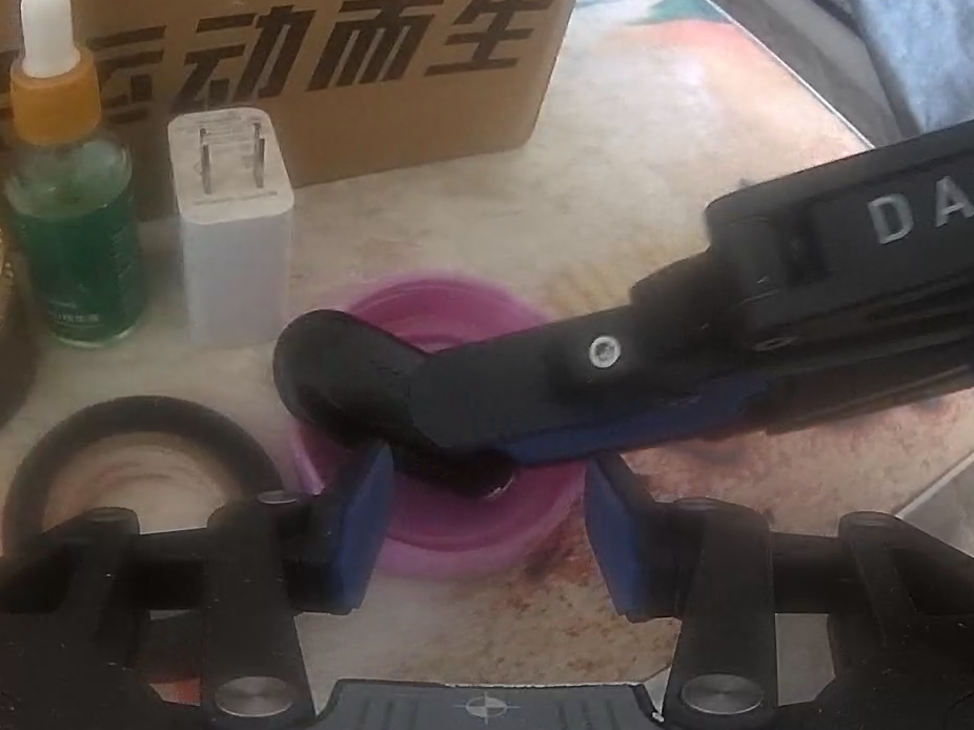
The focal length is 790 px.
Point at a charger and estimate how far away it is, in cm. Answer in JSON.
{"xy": [232, 232], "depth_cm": 16.6}
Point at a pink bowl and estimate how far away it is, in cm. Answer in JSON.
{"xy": [470, 526], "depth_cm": 16.2}
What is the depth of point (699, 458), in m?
0.206
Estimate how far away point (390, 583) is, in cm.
16.5
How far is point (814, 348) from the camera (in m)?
0.093
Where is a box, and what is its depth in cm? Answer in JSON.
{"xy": [151, 33], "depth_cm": 16.7}
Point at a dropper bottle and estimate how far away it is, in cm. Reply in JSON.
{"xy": [73, 211], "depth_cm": 15.1}
